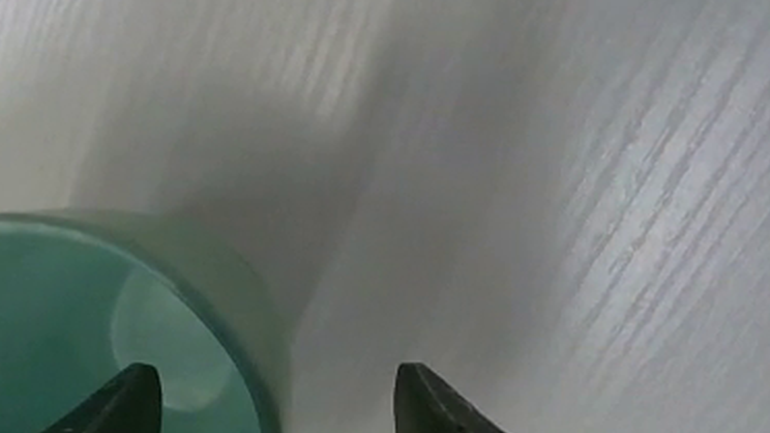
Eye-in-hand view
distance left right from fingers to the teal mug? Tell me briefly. 5.8 cm to the left, approximately.
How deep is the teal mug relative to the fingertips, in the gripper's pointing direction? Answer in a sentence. The teal mug is 2.5 cm ahead.
